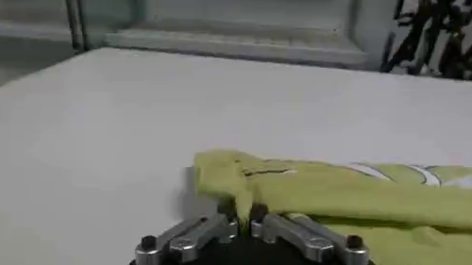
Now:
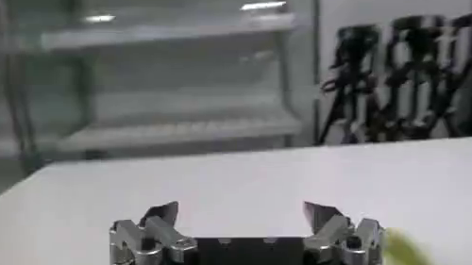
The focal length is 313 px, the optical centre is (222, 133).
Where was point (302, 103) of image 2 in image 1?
[369, 34]
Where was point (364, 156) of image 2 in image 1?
[443, 92]
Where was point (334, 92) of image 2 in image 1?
[409, 27]
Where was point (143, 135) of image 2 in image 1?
[193, 41]
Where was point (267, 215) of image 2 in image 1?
[327, 128]
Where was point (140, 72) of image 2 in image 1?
out of view
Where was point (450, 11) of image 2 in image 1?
out of view
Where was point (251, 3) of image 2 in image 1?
out of view
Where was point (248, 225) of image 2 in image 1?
[306, 134]
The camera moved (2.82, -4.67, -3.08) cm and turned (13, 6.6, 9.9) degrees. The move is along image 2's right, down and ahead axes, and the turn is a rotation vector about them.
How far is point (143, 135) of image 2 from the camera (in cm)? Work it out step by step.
Same point in image 1: (193, 41)
Lens distortion: small
Without the rotation = (193, 41) rotated by (-13, -6.6, -9.9) degrees = (149, 122)
Disparity in y = 122 - 135 = -13 px
Pixels from centre = 122 - 133 = -11 px
Depth = (focal length * move down - pixels from centre * move ahead) / disparity = (313 * (-4.67) - (-11) * (-3.08)) / (-13) = (-1461.71 - 33.88) / (-13) = -1495.59 / (-13) = 115.0 cm
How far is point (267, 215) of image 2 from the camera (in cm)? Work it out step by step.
Same point in image 1: (327, 128)
Lens distortion: small
Without the rotation = (327, 128) rotated by (-13, -6.6, -9.9) degrees = (293, 184)
Disparity in y = 184 - 215 = -31 px
Pixels from centre = 184 - 133 = 51 px
Depth = (focal length * move down - pixels from centre * move ahead) / disparity = (313 * (-4.67) - 51 * (-3.08)) / (-31) = (-1461.71 - (-157.08)) / (-31) = -1304.63 / (-31) = 42.1 cm
